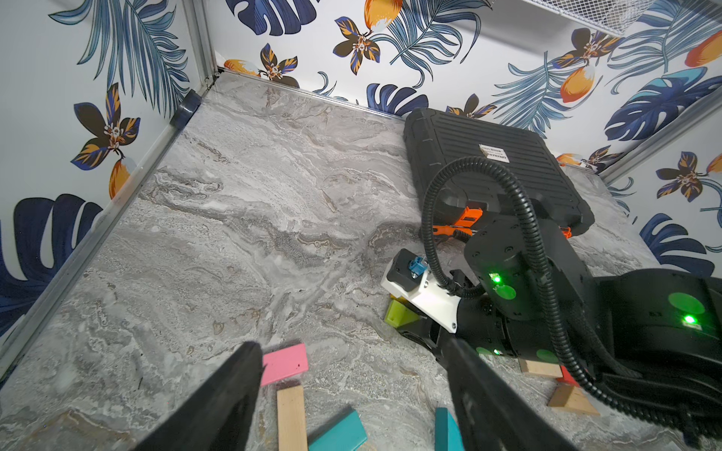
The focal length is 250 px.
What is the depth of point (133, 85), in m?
0.405
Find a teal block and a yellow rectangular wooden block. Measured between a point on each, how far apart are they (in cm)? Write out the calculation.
Teal block: at (344, 437), depth ≈ 28.0 cm
Yellow rectangular wooden block: at (535, 370), depth ≈ 37.4 cm
Gap across the image ≈ 28.0 cm
Depth gap = 37.4 - 28.0 = 9.4 cm
Straight-line distance = √(gap across the image² + depth gap²) = √(28.0² + 9.4²) = 29.5 cm
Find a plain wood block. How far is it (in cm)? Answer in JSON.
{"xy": [291, 412], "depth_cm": 28.0}
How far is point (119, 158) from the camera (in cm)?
40.6
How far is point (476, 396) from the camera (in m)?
0.077
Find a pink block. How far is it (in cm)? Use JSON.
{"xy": [287, 362], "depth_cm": 30.2}
